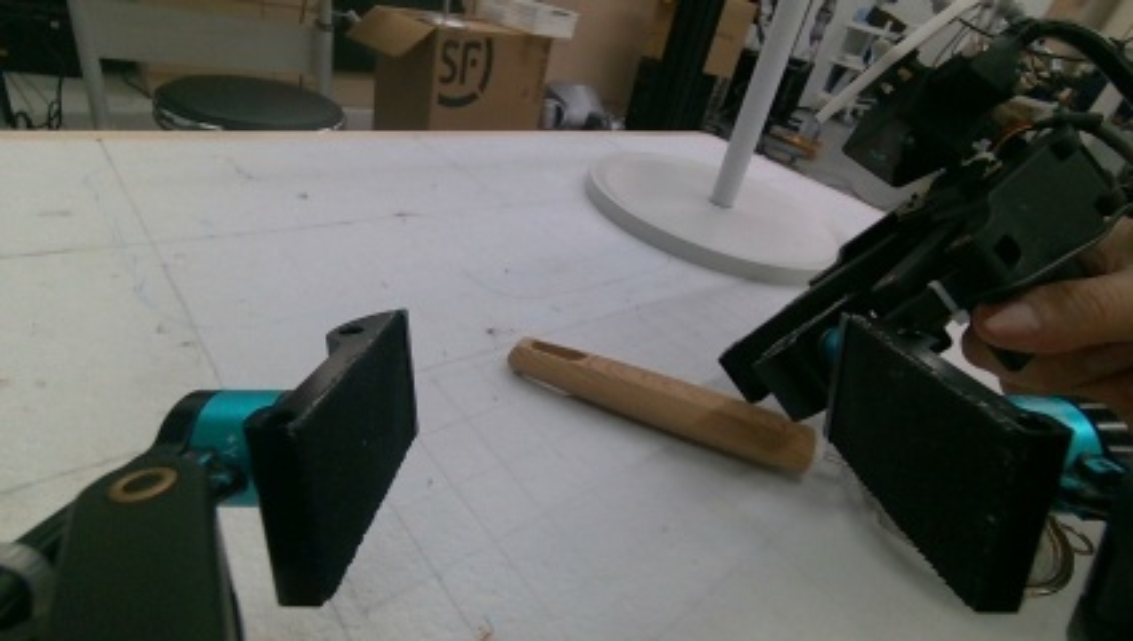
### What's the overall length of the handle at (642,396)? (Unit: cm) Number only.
12.1

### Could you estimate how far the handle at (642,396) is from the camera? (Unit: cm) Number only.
22.1

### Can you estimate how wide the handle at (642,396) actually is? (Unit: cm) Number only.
2.1

